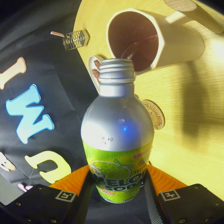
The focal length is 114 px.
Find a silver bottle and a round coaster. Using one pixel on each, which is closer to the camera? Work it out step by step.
Silver bottle: at (117, 123), depth ≈ 7.4 cm
Round coaster: at (154, 113), depth ≈ 30.7 cm
Comparison: 7.4 < 30.7
Closer: silver bottle
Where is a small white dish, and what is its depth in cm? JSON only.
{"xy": [94, 69], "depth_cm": 46.9}
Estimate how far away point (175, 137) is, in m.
0.285
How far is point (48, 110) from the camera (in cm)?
59.3
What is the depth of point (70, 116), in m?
0.644
